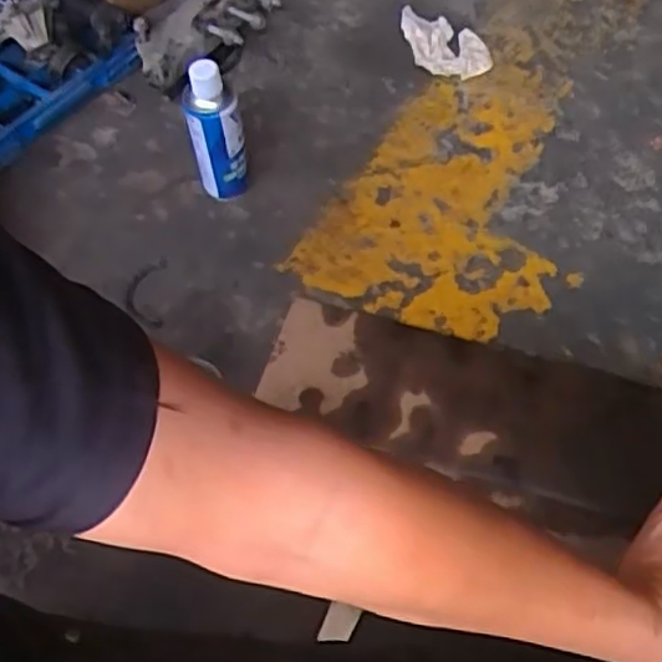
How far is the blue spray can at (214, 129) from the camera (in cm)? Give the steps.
Edges: (199, 58), (234, 198)
Actual size: about 18.0 cm
Apparent size = sqrt((234 - 199)^2 + (198 - 58)^2) = 144 px
Focal length: about 790 px
Distance = focal length * actual size / apparent size = 790 * 18.0 / 144 = 98.8 cm
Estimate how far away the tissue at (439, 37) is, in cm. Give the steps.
Edges: (401, 21), (493, 66)
Actual size: about 15.1 cm
Apparent size = sqrt((493 - 401)^2 + (66 - 21)^2) = 102 px
Distance = focal length * actual size / apparent size = 790 * 15.1 / 102 = 117.0 cm
